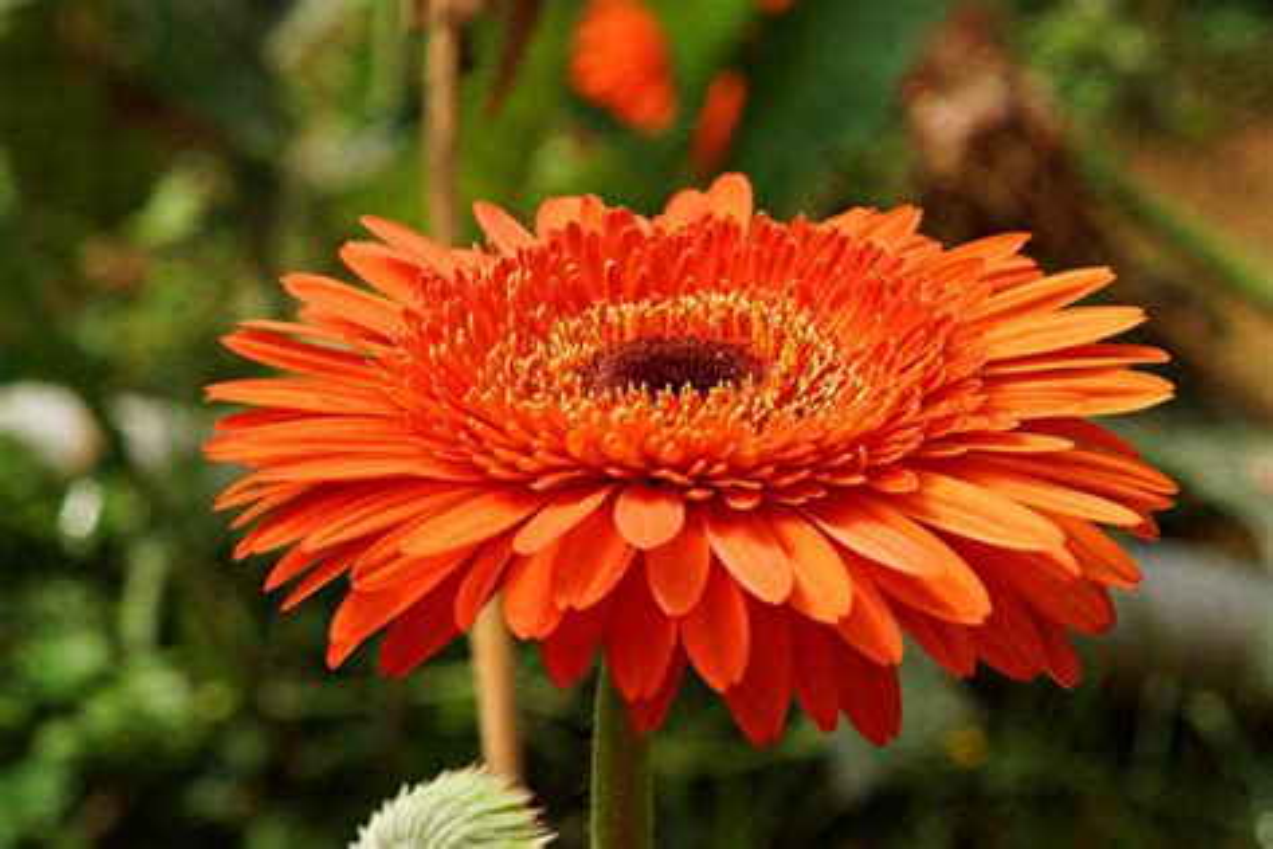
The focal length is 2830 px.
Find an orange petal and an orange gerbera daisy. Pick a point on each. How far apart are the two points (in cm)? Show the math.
Orange petal: pixel (1043, 493), depth ≈ 28.5 cm
Orange gerbera daisy: pixel (699, 450), depth ≈ 29.4 cm
Difference across the image ≈ 3.5 cm
Depth difference = 29.4 − 28.5 = 0.9 cm
Straight-line distance = √(difference across the image² + depth difference²) = √(3.5² + 0.9²) = 3.6 cm
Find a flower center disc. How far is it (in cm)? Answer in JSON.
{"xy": [670, 366], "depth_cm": 33.5}
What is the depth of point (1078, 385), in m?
0.302
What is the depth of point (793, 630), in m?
0.281
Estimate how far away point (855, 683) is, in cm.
27.9
